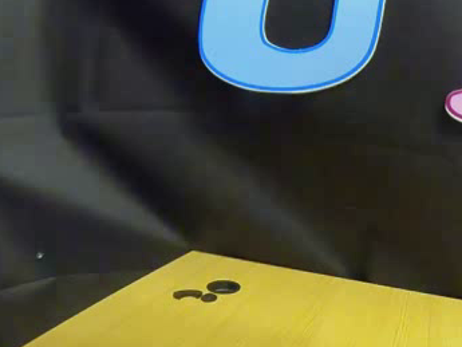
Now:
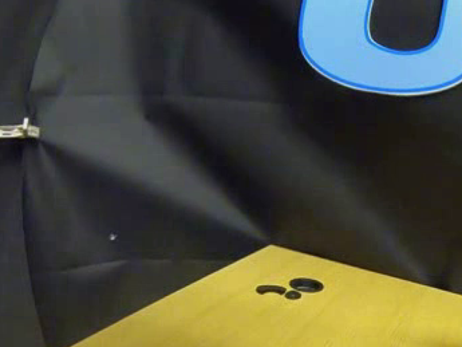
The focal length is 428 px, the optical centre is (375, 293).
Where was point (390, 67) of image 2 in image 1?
[285, 66]
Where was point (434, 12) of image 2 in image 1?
[327, 8]
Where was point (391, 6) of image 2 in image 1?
[286, 5]
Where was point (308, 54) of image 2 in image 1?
[208, 60]
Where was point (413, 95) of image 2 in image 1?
[309, 92]
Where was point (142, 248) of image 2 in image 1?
[69, 263]
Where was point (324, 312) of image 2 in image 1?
[240, 312]
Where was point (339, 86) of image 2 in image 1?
[239, 89]
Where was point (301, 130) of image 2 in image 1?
[208, 135]
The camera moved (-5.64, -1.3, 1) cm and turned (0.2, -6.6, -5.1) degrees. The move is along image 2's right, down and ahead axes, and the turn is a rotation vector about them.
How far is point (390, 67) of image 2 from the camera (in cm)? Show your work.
Same point in image 1: (285, 66)
Lens distortion: too large to triangulate
Estimated depth ~ 55.1 cm
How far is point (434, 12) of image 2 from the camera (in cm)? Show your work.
Same point in image 1: (327, 8)
Lens distortion: too large to triangulate
Estimated depth ~ 49.4 cm
